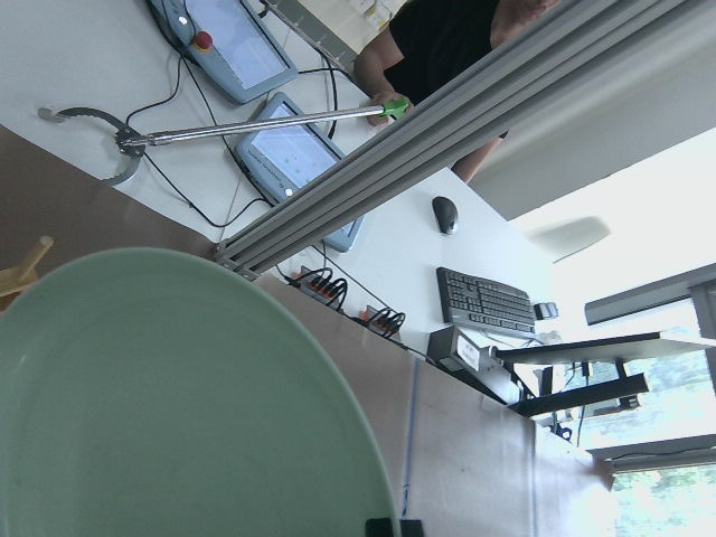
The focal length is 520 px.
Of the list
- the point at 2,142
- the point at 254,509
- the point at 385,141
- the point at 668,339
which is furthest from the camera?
the point at 668,339

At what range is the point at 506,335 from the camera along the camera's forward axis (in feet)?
4.71

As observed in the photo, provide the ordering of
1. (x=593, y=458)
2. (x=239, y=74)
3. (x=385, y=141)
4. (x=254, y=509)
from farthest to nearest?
1. (x=593, y=458)
2. (x=239, y=74)
3. (x=385, y=141)
4. (x=254, y=509)

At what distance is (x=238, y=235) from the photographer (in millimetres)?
687

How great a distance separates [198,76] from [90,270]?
0.86m

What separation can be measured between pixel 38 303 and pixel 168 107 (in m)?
0.77

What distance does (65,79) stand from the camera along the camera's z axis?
774mm

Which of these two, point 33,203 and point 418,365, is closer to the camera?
point 33,203

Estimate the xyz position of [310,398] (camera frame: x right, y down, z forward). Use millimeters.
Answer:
(-19, 50, 204)

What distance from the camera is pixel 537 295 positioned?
1674 millimetres

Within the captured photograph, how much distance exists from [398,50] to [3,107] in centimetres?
110.1

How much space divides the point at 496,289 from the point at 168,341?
1.33 meters

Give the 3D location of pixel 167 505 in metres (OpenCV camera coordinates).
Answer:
(-0.076, 0.092, 0.205)

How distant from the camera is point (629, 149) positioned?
2.27 metres

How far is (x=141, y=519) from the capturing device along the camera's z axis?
8.10 inches

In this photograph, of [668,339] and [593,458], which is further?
[593,458]

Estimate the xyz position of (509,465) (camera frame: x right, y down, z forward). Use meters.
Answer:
(0.310, 0.399, 1.067)

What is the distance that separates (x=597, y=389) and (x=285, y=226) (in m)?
0.90

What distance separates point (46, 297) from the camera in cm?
20.3

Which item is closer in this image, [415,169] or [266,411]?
[266,411]

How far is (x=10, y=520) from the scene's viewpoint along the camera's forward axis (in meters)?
0.20

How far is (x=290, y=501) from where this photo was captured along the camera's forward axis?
20.0 centimetres

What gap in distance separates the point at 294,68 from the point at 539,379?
3.455 feet
